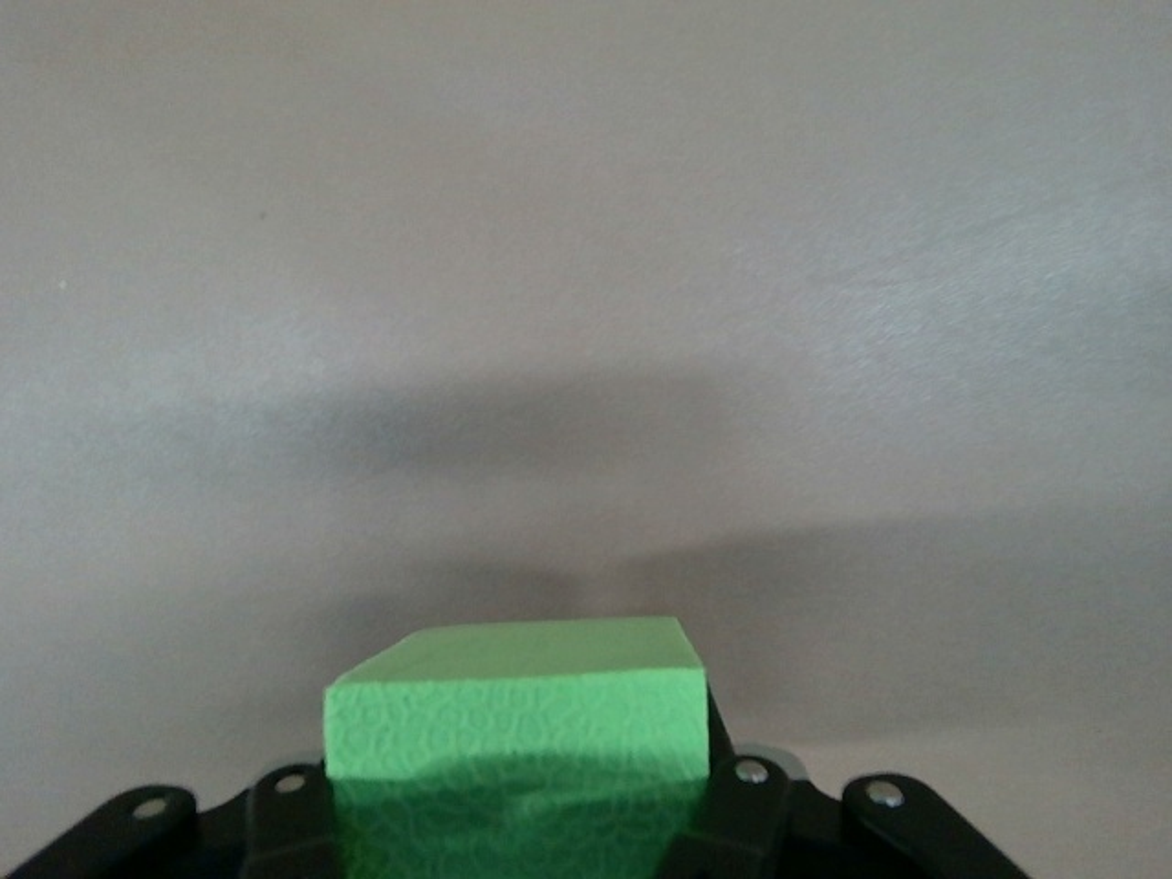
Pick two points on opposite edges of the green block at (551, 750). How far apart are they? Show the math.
Physical size ≈ 5.8 cm
Opposite edges: (327, 756), (706, 746)
Size in the image = √((706 - 327)² + (756 - 746)²) = 379 px
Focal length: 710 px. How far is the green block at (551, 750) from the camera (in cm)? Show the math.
Depth = focal length × physical size / size in the image = 710 × 5.8 / 379 = 10.9 cm
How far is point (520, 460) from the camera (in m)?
0.227
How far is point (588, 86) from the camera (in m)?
0.211
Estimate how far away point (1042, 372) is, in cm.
20.0
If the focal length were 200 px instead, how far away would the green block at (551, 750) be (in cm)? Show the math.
Depth = focal length × physical size / size in the image = 200 × 5.8 / 379 = 3.1 cm
